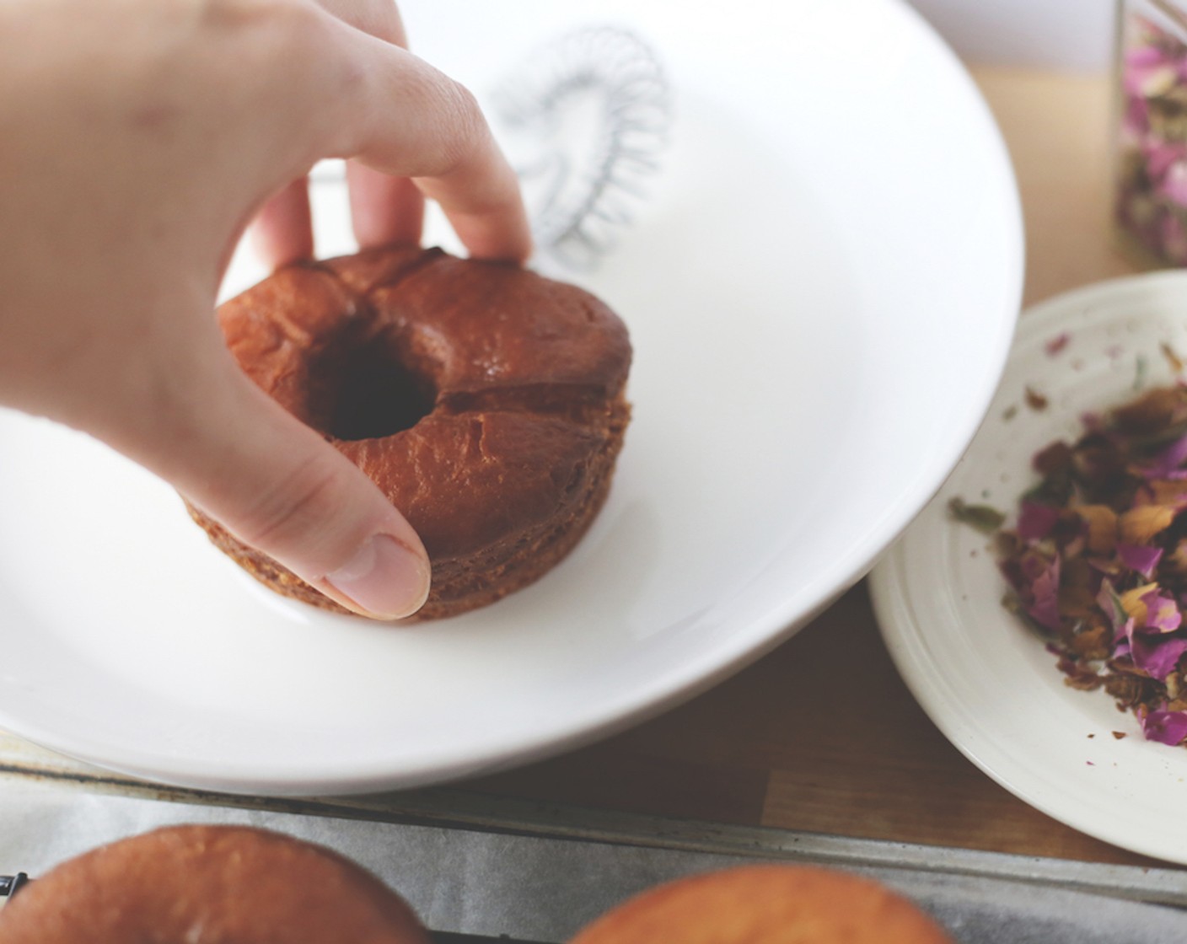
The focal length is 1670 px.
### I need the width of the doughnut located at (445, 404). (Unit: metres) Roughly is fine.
The doughnut located at (445, 404) has a width of 0.08 metres.

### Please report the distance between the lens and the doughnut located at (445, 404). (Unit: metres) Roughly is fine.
The depth at the doughnut located at (445, 404) is 0.32 metres.

